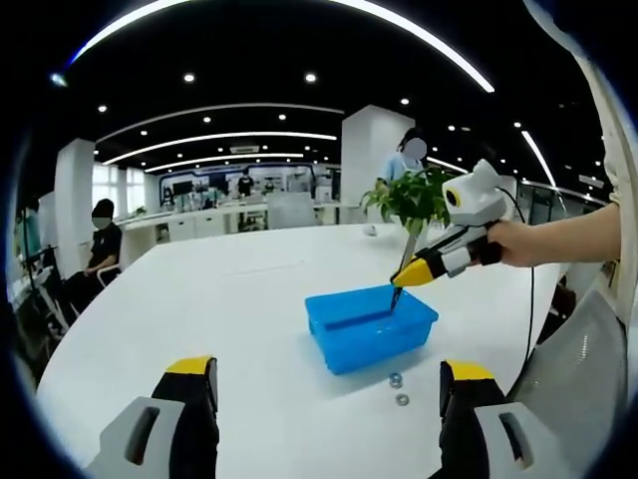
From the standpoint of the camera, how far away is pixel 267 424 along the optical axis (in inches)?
6.27

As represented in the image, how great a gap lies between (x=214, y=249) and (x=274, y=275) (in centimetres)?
40.7

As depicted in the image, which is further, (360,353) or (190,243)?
(190,243)

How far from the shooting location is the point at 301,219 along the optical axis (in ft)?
6.282

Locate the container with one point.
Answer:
(359, 345)

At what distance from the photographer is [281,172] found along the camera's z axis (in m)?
4.740

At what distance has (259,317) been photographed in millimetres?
350

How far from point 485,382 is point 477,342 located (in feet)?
0.914

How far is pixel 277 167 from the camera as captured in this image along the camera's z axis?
4.694 metres

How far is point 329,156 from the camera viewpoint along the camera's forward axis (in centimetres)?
485.1

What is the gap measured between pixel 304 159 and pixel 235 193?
1.909m

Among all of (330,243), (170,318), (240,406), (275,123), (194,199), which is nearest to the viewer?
(240,406)

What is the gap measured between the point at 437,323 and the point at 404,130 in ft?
12.318

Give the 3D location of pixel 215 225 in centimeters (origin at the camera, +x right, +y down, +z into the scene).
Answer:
(-144.2, -44.7, 235.0)

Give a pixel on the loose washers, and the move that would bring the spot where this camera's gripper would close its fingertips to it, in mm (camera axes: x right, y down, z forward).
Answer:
(402, 398), offset (79, 100, 78)

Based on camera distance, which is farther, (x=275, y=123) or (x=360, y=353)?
(x=275, y=123)

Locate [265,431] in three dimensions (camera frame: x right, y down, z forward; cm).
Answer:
(-6.4, 17.0, 15.1)

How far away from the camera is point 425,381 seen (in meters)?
0.213

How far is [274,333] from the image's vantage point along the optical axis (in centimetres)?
31.1
